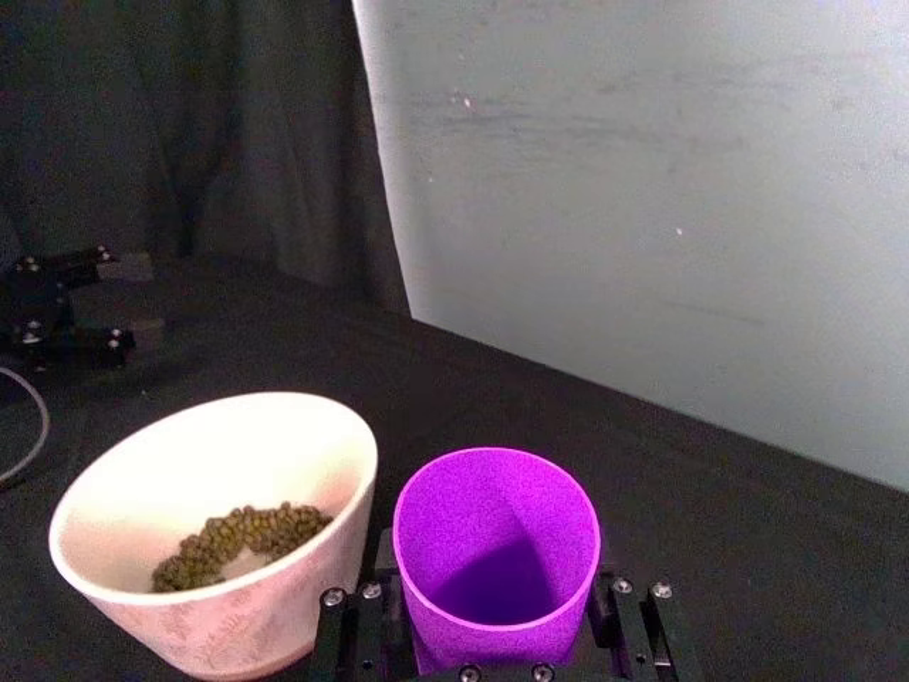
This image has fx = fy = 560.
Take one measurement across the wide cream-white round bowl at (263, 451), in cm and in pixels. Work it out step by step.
True size ≈ 12.8 cm
Edges: (138, 638), (317, 397)
Size in the image = √((317 − 138)² + (638 − 397)²) = 300 px
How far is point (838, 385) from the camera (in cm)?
59.5
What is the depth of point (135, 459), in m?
0.274
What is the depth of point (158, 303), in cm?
67.8
